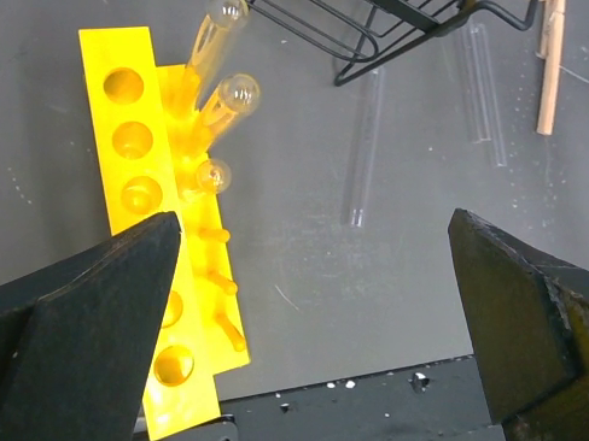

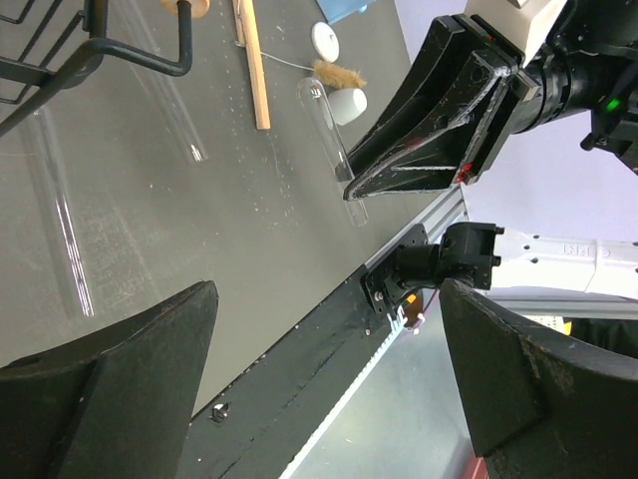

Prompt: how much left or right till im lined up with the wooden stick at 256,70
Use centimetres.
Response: Estimate: 7.4cm to the left.

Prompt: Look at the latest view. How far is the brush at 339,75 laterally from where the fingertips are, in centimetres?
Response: About 1.5cm to the right.

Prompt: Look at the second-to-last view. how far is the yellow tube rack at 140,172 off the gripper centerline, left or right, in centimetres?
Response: Just about 9.6cm to the left.

